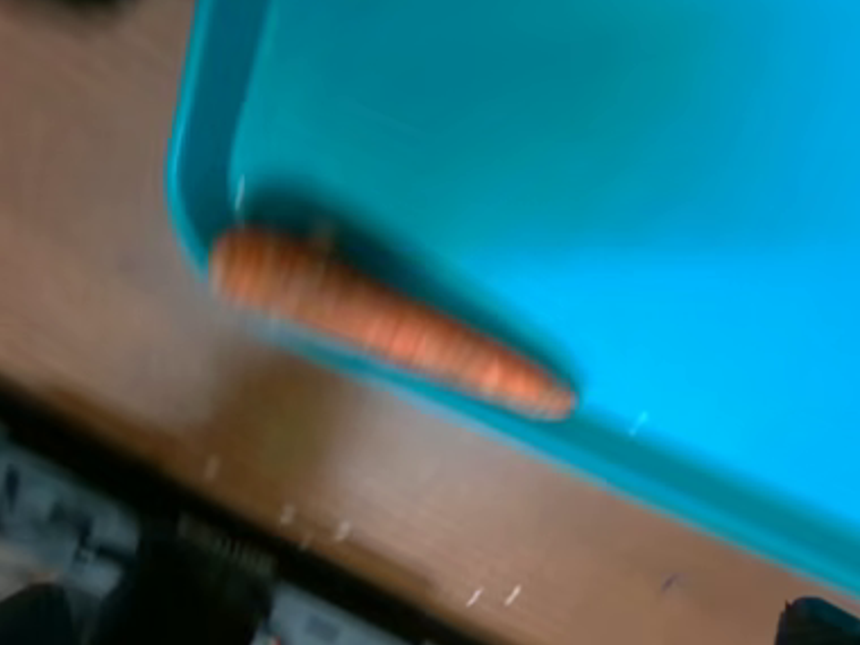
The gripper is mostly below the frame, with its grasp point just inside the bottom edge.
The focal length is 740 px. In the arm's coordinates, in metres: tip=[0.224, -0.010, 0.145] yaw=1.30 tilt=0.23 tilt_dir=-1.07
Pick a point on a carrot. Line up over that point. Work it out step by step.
Carrot: pixel (272, 274)
Going straight down, the gripper lands at: (513, 190)
Error right in the image ≈ -0.067 m
Error up in the image ≈ -0.021 m
Image right, in the arm's axes = (cos(yaw), sin(yaw)) = (cos(1.30), sin(1.30)) = (0.267, 0.964)
Image up, in the arm's axes = (-sin(yaw), cos(yaw)) = (-0.964, 0.267)
Move = error right × image right + error up × image up = -0.067 × (0.267, 0.964) + (-0.021) × (-0.964, 0.267) = (0.002, -0.070) m
Goal = tip + move = (0.224, -0.010) + (0.002, -0.070) = (0.226, -0.080) m
Distance to move = √(0.002² + (-0.070)²) = 0.070 m
Lined up already (within 0.02 m)? 0.070 ≥ 0.02, so no
